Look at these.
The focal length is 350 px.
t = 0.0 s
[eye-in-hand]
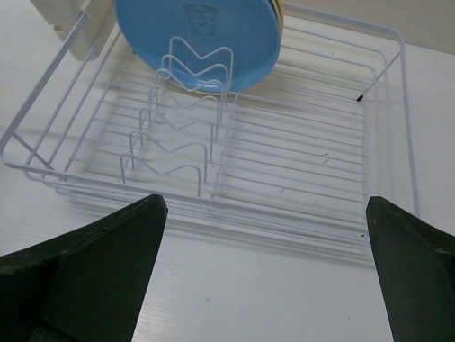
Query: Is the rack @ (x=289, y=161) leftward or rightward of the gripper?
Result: right
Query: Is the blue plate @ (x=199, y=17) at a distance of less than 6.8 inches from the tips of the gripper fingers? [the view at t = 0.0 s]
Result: nope
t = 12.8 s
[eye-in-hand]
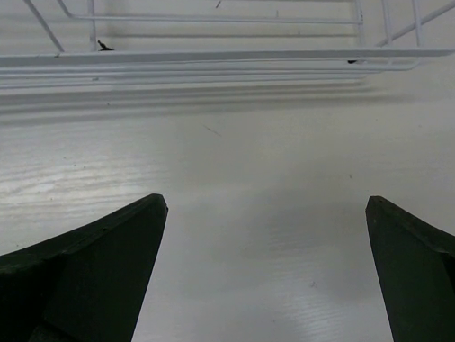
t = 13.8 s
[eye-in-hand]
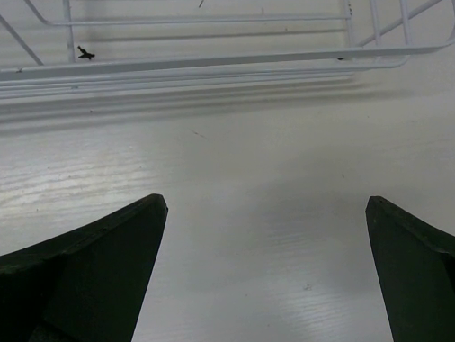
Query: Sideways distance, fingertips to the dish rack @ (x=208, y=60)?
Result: left: 1.0 inches
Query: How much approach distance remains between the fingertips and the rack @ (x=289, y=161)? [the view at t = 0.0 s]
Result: roughly 9.0 inches
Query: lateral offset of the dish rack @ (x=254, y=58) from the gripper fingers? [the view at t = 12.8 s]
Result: left: 0.2 inches
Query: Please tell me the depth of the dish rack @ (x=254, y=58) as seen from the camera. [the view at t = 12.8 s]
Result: roughly 6.5 inches
